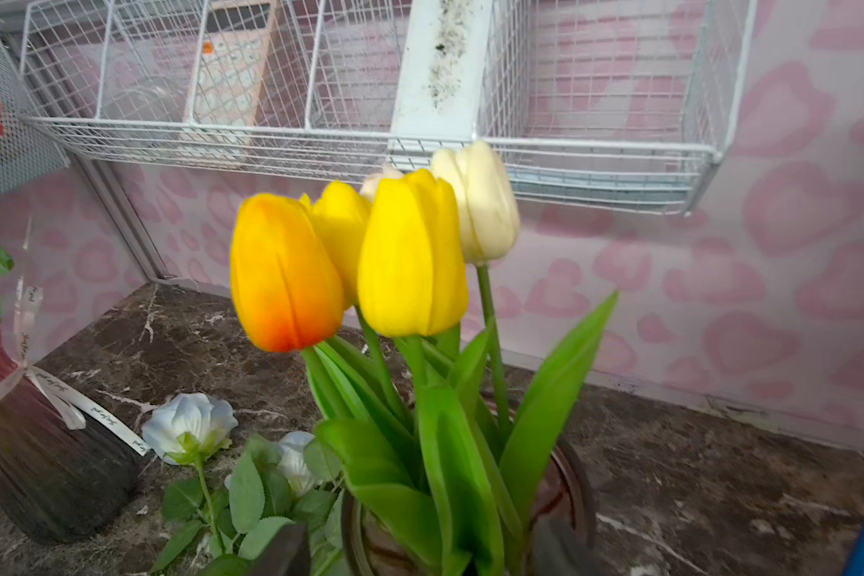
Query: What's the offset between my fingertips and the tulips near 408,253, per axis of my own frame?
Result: left by 2mm; up by 50mm; forward by 41mm
